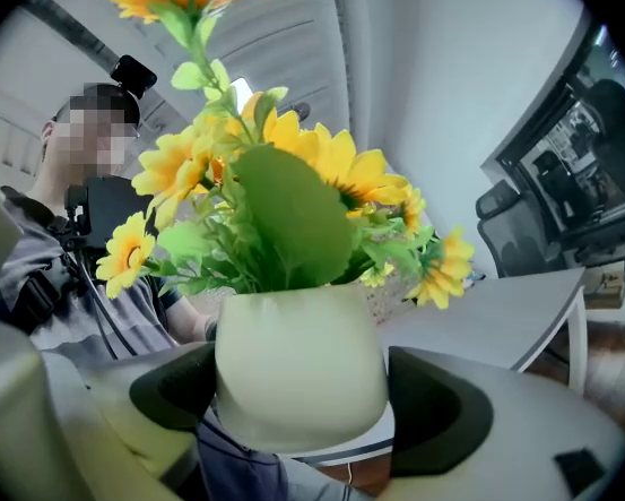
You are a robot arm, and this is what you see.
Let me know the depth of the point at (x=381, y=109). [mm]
1618 millimeters
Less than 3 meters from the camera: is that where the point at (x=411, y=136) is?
yes
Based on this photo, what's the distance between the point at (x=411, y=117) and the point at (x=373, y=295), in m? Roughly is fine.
2.16 meters
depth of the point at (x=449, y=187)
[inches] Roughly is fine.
58 inches
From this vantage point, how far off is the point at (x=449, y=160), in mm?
1290 millimeters
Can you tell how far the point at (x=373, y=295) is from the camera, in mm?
2176 millimeters
